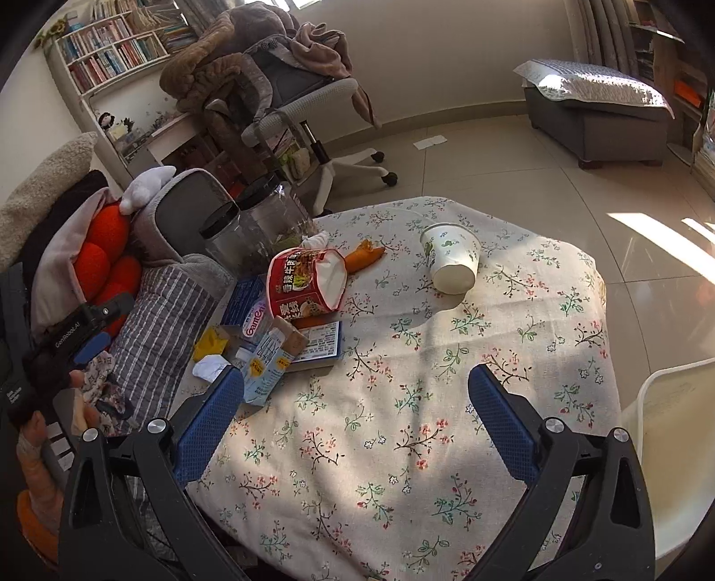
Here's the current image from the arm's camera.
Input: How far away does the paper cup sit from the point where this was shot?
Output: 29.9cm
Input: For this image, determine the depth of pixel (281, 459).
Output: 27.8cm
